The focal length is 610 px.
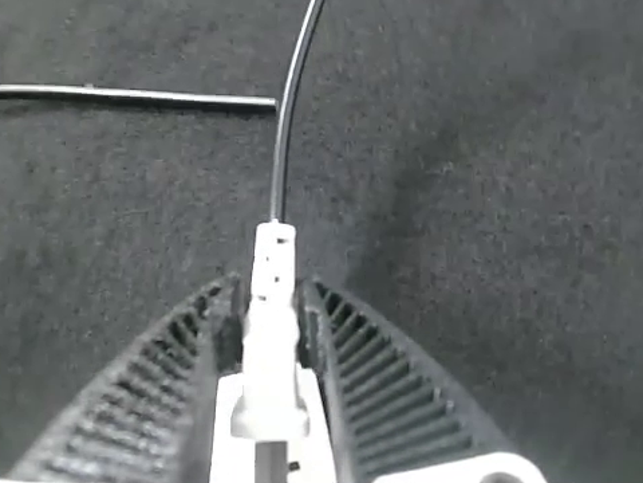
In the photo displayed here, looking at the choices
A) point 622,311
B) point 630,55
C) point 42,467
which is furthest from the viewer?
point 630,55

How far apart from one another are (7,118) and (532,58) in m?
0.159

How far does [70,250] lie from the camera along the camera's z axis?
0.170m

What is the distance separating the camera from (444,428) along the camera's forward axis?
90 mm

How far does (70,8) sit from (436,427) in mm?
182

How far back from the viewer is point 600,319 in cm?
14.7

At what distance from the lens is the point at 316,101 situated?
177 millimetres

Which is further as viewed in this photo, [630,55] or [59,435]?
[630,55]

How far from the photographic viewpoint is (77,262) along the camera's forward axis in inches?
6.63

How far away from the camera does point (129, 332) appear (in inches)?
6.29

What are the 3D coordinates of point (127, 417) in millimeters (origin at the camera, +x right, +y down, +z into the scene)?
(-28, 26, 90)

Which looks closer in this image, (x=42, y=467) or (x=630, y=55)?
(x=42, y=467)

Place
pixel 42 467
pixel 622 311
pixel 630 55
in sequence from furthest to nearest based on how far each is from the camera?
pixel 630 55 > pixel 622 311 > pixel 42 467

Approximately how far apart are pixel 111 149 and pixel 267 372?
0.096 metres

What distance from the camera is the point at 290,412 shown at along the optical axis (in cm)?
11.6

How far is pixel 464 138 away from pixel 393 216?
0.030 m

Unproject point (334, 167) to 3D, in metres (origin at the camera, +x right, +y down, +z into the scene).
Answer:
(0.004, -0.021, 0.169)

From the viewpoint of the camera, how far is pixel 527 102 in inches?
6.63

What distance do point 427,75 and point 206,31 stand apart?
0.234ft

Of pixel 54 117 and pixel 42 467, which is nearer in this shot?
pixel 42 467

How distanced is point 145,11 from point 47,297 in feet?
0.316

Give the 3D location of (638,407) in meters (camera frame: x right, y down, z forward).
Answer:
(0.071, 0.037, 0.140)

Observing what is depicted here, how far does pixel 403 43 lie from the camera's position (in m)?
0.180
